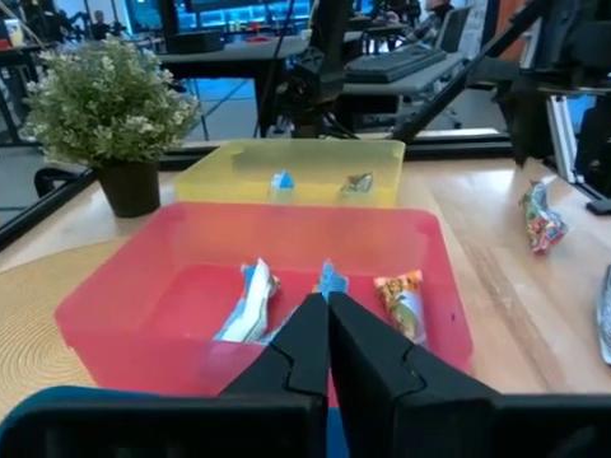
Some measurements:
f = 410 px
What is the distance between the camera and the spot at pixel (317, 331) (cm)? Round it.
8 centimeters

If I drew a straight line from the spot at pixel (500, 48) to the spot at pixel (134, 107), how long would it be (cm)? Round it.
50 centimeters

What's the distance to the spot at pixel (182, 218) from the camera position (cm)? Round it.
39 centimeters

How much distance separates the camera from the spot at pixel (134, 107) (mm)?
462 millimeters

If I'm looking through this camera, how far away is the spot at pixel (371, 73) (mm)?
961 millimeters

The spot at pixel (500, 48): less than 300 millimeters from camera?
no

